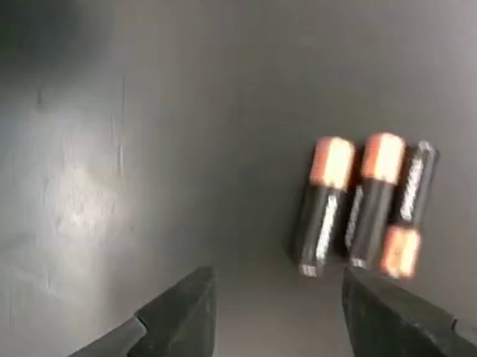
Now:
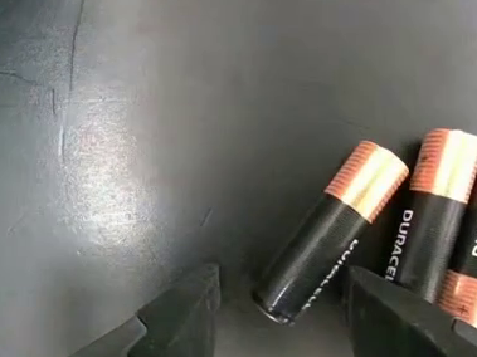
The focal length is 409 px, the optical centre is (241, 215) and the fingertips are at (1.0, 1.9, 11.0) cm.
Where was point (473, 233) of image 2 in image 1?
[402, 202]
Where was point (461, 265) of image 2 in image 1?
[394, 222]
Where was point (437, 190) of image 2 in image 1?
[377, 175]
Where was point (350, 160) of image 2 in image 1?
[322, 152]
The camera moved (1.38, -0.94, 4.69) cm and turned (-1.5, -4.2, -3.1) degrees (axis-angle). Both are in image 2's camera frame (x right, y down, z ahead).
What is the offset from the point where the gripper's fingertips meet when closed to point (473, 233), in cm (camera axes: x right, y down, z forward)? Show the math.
In image 1: (402, 202)
Lens distortion: small
Corrected for the turn = (402, 202) rotated by (1.5, 4.2, 3.1) degrees = (439, 201)
Shift in x = 439 - 473 = -34 px
Pixels from centre = 439 - 241 = 198 px
Depth = (focal length * move right - pixels from centre * move ahead) / shift = (409 * 1.38 - 198 * 4.69) / (-34) = (564.42 - 928.62) / (-34) = -364.2 / (-34) = 10.7 cm
Right of the camera = (x - centre x) * depth / focal length = (473 - 241) * 10.7 / 409 = 6.1 cm
Down from the camera = (y - centre y) * depth / focal length = (233 - 215) * 10.7 / 409 = 0.5 cm
From the fingertips = (right, down, depth) - fingertips = (6.1, 0.5, 10.7) - (1.0, 1.9, 11.0) = (5.1, -1.4, -0.3) cm
Would closing now pinch that exact spot? no
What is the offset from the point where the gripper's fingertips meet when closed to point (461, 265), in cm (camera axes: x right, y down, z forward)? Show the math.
In image 1: (394, 222)
Lens distortion: small
Corrected for the turn = (394, 222) rotated by (1.5, 4.2, 3.1) degrees = (429, 221)
Shift in y = 221 - 265 = -44 px
Pixels from centre = 221 - 215 = 6 px
Depth = (focal length * move down - pixels from centre * move ahead) / shift = (409 * (-0.94) - 6 * 4.69) / (-44) = (-384.46 - 28.14) / (-44) = -412.6 / (-44) = 9.4 cm
Right of the camera = (x - centre x) * depth / focal length = (461 - 241) * 9.4 / 409 = 5.1 cm
Down from the camera = (y - centre y) * depth / focal length = (265 - 215) * 9.4 / 409 = 1.1 cm
From the fingertips = (right, down, depth) - fingertips = (5.1, 1.1, 9.4) - (1.0, 1.9, 11.0) = (4.1, -0.8, -1.6) cm
Would closing now pinch that exact spot? maybe
